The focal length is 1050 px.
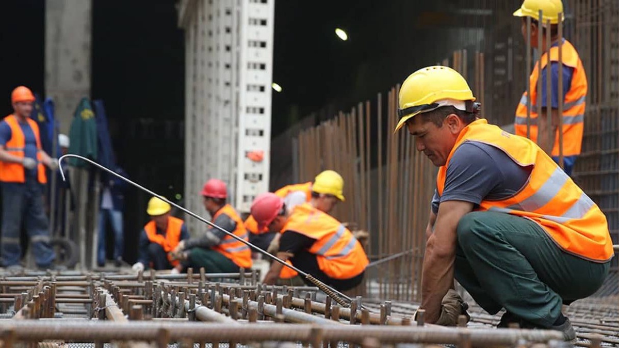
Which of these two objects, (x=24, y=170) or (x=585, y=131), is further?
(x=24, y=170)

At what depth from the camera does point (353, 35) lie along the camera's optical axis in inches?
727

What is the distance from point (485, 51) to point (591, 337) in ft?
30.1

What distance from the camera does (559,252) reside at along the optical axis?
4.07 meters

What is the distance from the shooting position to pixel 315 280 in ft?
15.2

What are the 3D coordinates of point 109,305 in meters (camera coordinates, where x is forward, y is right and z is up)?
(4.01, -0.77, -0.50)

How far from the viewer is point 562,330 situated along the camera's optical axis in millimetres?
4004

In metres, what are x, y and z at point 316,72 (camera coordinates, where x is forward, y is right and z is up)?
(21.02, 0.15, 2.05)

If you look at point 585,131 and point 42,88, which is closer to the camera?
point 585,131

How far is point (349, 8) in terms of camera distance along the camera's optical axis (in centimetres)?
1822

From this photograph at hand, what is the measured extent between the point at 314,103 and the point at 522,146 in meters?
17.1

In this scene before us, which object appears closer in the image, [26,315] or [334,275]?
[26,315]

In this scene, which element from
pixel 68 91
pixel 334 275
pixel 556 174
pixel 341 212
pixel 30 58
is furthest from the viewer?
pixel 30 58

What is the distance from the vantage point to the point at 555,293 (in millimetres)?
4105

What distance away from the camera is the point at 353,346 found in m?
3.31

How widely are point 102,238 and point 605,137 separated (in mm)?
7942

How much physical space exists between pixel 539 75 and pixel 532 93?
17.4 inches

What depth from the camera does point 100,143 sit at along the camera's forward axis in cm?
1345

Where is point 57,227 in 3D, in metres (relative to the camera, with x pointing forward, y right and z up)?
(14.06, -3.39, -0.72)

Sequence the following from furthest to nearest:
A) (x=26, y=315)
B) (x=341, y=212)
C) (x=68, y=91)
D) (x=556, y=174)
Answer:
1. (x=68, y=91)
2. (x=341, y=212)
3. (x=556, y=174)
4. (x=26, y=315)

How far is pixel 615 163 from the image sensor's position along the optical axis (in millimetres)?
8719

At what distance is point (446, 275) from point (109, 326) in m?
1.91

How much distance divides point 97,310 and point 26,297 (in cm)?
34
